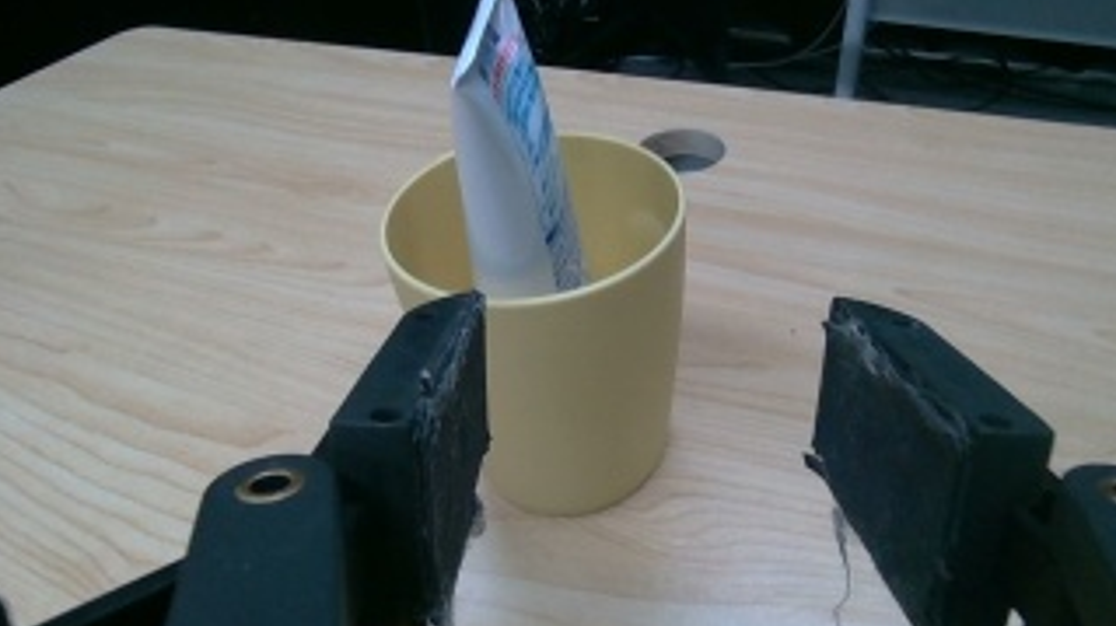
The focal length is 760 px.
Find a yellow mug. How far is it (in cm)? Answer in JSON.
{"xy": [571, 382], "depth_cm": 20.3}
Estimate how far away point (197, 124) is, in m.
0.51
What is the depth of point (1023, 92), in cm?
170.1
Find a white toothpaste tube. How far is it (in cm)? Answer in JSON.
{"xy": [509, 134], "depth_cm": 16.2}
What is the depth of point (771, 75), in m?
1.83
